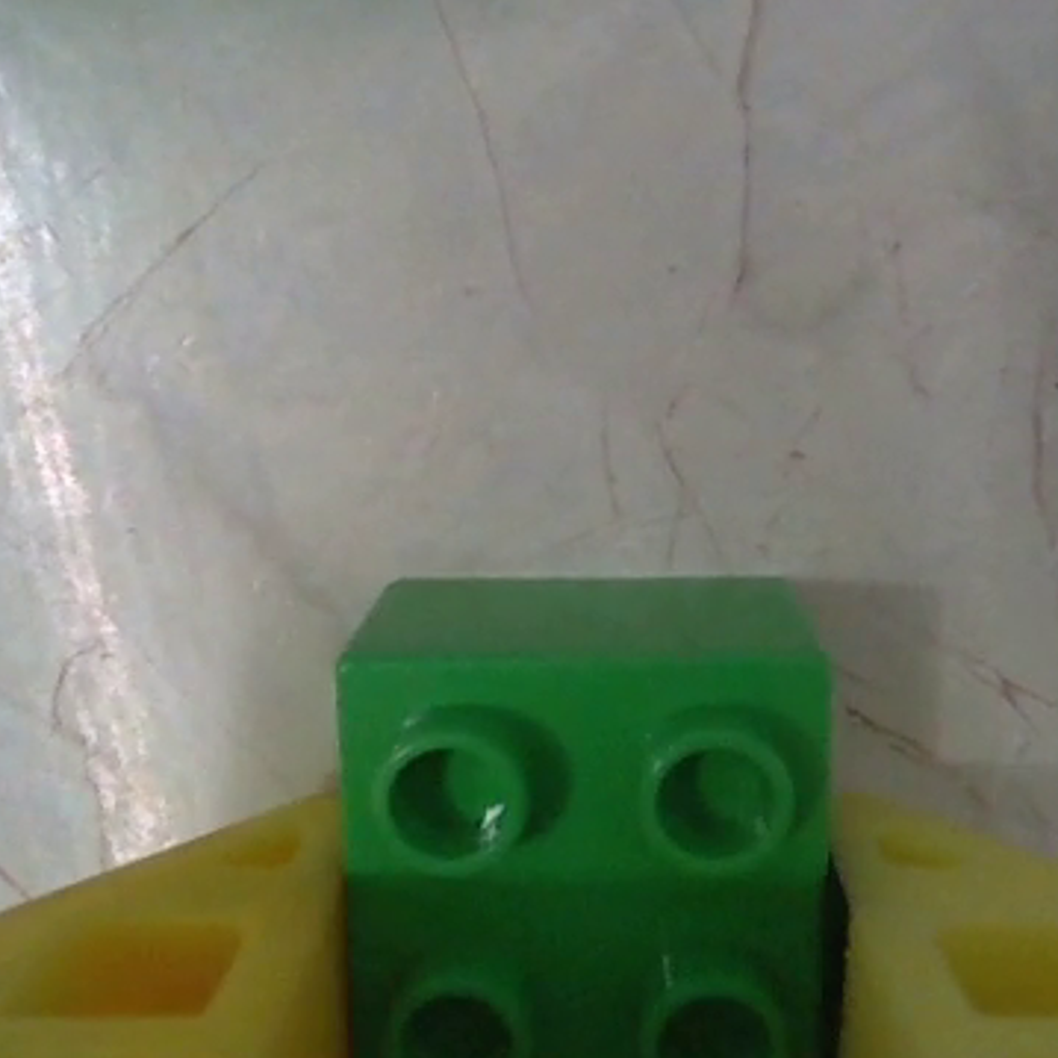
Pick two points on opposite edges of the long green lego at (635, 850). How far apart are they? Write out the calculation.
Real size: about 3.1 cm
Opposite edges: (343, 850), (826, 850)
Size in pixels = 826 - 343 = 483 px
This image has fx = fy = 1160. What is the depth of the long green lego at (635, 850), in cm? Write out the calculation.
Depth = focal length * real size / size in pixels = 1160 * 3.1 / 483 = 7.4 cm
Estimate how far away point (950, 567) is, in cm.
9.0
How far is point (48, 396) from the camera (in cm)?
9.1
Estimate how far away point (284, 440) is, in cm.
9.0
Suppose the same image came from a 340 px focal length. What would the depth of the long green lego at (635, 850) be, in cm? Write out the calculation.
Depth = focal length * real size / size in pixels = 340 * 3.1 / 483 = 2.2 cm
